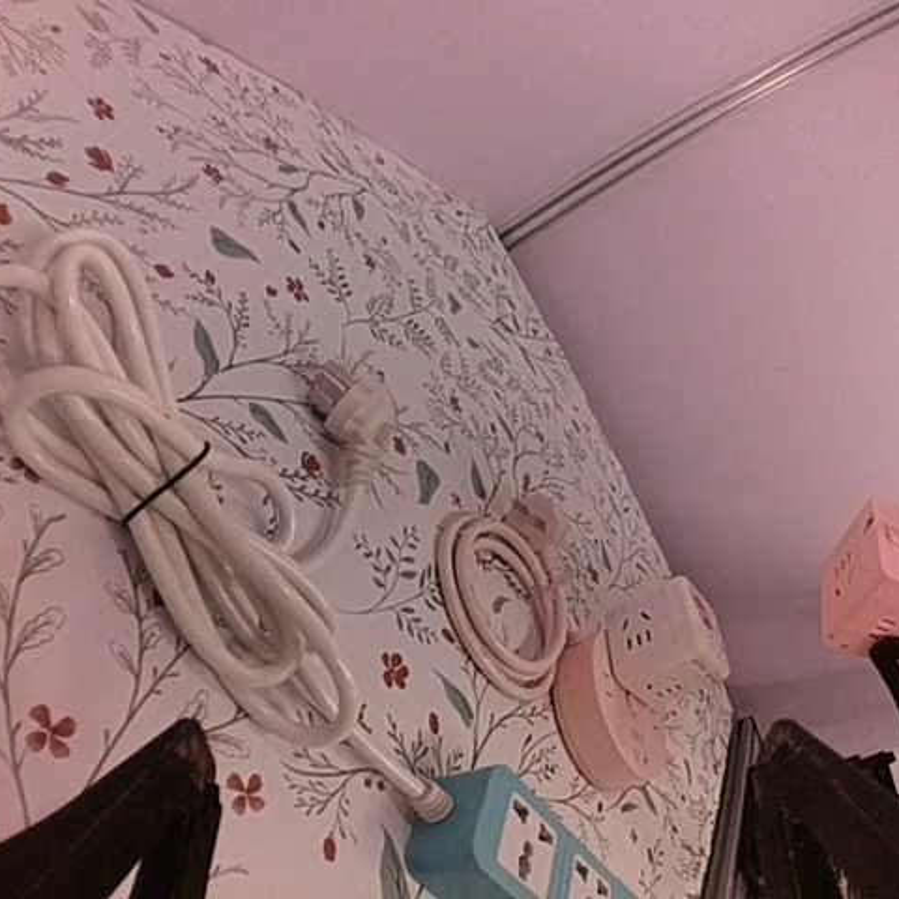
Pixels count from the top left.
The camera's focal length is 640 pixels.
How much should the end effector move right or left, up or down, and forward or back to get to the teal power strip? Use cm. Right by 0.6 centimeters, down by 12.8 centimeters, forward by 5.5 centimeters.
What's the depth of the pink cube socket in this frame? Use cm. 24.5 centimeters.
Can you tell me the distance from the gripper's fingers to the plug at (353, 403)? Use cm. 20.0 centimeters.
